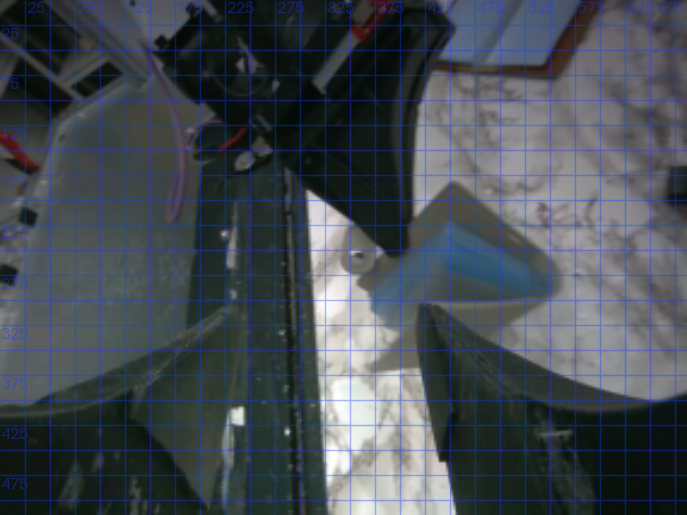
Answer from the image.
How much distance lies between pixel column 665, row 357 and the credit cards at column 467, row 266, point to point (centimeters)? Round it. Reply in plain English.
About 15 centimetres.
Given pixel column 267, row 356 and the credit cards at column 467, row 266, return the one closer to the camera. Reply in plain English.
The credit cards at column 467, row 266 is closest.
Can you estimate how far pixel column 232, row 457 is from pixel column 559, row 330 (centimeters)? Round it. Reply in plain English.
Looks like 28 centimetres.
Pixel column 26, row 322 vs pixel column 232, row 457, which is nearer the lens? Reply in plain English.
Pixel column 232, row 457 is closer.
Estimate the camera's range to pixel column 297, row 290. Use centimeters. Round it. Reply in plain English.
Maybe 41 centimetres.
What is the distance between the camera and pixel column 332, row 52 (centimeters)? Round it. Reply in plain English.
It's 18 centimetres away.
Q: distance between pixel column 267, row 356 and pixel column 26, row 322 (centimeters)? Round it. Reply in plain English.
Straight line: 44 centimetres.
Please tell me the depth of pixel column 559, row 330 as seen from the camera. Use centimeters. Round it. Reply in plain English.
29 centimetres, roughly.
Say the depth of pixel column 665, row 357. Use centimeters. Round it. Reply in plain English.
25 centimetres.
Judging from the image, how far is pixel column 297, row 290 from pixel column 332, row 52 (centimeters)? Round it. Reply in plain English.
Around 26 centimetres, point to point.
